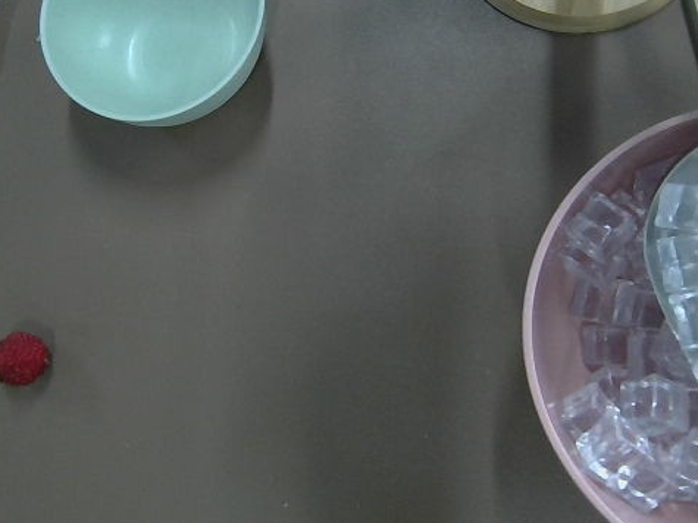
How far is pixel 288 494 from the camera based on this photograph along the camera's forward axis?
0.385 metres

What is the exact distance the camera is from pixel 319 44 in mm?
420

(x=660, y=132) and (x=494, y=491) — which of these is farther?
(x=494, y=491)

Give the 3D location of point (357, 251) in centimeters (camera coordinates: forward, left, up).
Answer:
(39.9, -0.5, 0.6)

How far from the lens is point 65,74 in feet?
1.249

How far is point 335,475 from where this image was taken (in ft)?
1.258

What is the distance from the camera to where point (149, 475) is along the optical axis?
39.5 cm

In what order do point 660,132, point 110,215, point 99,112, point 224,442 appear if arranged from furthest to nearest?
1. point 110,215
2. point 224,442
3. point 99,112
4. point 660,132

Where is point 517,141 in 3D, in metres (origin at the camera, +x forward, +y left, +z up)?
(0.397, -0.098, 0.070)

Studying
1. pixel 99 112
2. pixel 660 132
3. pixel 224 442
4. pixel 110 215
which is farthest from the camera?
pixel 110 215

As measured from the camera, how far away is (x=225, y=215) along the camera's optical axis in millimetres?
412

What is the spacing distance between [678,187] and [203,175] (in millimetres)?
262

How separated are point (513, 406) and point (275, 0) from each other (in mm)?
285

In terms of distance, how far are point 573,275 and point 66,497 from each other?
1.026 feet

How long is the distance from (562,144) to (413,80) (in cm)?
9.5

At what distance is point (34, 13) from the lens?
447mm

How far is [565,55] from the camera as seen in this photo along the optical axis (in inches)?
15.80

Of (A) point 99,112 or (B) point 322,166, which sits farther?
(B) point 322,166

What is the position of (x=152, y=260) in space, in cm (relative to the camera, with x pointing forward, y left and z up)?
(41.3, 12.1, 0.0)

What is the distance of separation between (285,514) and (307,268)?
0.139 metres

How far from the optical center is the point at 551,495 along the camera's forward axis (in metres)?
0.369

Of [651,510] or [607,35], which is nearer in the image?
[651,510]

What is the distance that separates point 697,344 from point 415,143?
7.36 inches
